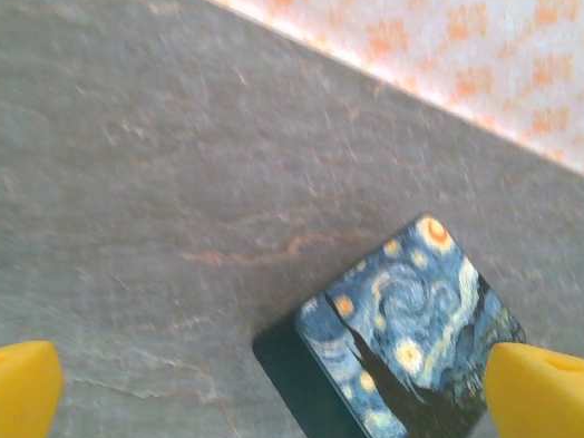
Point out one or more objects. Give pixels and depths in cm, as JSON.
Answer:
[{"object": "tin", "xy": [406, 347], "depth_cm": 29.7}]

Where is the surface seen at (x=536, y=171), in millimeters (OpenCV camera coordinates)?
(347, -69, 638)

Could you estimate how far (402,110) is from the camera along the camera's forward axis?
55.7 cm

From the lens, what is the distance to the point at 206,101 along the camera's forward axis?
0.42 m

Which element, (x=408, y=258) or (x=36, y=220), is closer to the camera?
(x=36, y=220)

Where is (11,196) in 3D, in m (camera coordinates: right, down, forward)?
(-0.197, -0.016, 0.294)

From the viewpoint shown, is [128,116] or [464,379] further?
[128,116]

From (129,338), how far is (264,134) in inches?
9.08

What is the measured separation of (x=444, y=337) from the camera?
0.32 metres

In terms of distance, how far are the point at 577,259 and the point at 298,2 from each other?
478 millimetres

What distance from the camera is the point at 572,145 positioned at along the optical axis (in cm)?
69.0

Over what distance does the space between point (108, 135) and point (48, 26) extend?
12.5cm

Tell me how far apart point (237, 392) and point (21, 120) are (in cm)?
26.1

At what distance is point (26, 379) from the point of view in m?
0.08

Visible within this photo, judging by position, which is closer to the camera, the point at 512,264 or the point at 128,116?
the point at 128,116

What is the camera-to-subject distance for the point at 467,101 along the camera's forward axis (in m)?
0.62

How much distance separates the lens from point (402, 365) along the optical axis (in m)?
0.29

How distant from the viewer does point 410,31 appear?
1.784 ft
